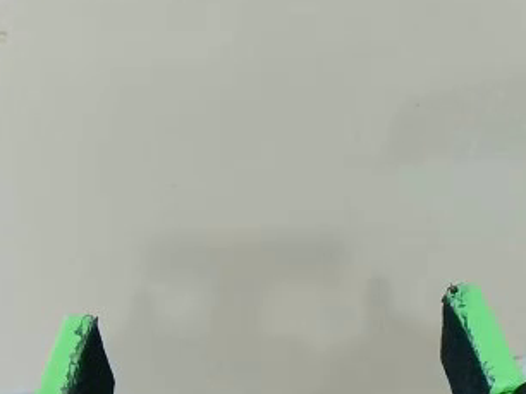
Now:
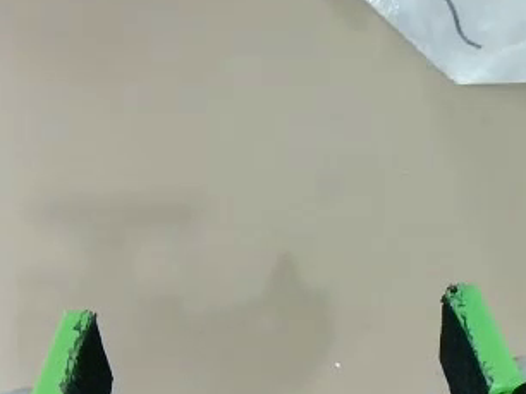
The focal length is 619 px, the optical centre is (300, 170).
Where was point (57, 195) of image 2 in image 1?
[244, 211]
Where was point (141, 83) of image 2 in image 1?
[359, 83]
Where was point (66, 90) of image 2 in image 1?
[264, 85]
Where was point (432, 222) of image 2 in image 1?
out of view
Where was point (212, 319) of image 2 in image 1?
[422, 377]
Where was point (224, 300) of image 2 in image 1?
hidden
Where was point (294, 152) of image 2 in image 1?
out of view
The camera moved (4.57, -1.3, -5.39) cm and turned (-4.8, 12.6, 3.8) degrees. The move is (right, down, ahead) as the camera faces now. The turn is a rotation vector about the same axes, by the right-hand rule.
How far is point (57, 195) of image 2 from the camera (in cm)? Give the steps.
In image 1: (244, 211)
Lens distortion: too large to triangulate
Depth ≈ 29.7 cm
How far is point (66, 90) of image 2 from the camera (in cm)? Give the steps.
In image 1: (264, 85)
Lens distortion: too large to triangulate
Depth ≈ 29.8 cm
